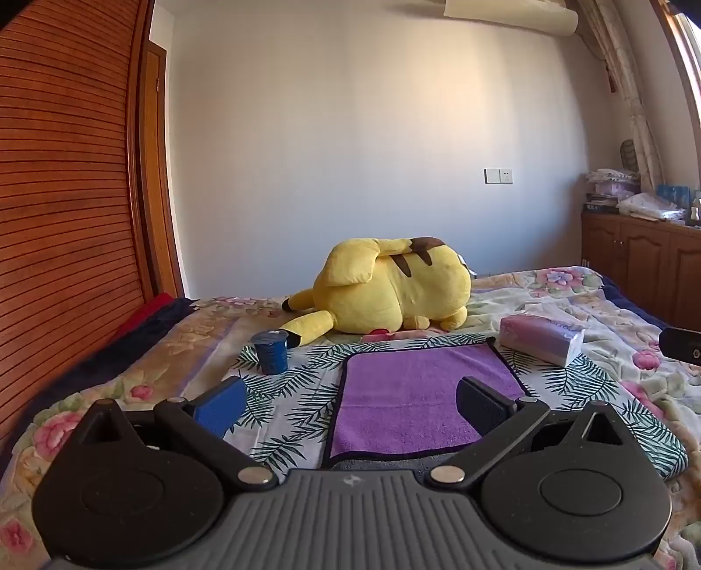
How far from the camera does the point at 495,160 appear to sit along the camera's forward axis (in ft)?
5.187

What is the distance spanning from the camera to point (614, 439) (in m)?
0.065

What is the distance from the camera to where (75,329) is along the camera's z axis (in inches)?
21.00

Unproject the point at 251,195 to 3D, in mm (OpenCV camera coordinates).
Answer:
(-578, -609, 1707)

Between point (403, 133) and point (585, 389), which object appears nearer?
point (585, 389)

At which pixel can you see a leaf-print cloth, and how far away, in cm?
[302, 395], 50.1 cm

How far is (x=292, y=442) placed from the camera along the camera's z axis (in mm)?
382

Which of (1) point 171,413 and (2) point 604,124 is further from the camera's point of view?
(2) point 604,124

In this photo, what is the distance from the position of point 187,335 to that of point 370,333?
0.450m

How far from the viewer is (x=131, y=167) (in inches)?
28.60

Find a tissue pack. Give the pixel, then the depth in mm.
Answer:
(543, 338), 508 mm

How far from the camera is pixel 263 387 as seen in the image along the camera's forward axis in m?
0.525

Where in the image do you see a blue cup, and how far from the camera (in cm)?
(272,351), 55.5 cm

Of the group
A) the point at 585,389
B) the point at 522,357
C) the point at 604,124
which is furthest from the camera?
the point at 604,124

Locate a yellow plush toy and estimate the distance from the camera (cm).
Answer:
(386, 285), 75.4 cm

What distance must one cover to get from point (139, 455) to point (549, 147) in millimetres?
2130

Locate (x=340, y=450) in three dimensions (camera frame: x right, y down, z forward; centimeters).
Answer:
(-1.6, 17.3, 36.0)

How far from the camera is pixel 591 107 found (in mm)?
1388

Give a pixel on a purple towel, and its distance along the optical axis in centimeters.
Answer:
[416,395], 46.4 centimeters

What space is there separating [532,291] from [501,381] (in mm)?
592

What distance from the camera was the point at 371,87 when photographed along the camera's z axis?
4.918 ft

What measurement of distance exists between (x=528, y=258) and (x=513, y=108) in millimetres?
907

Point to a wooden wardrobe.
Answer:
[66, 197]
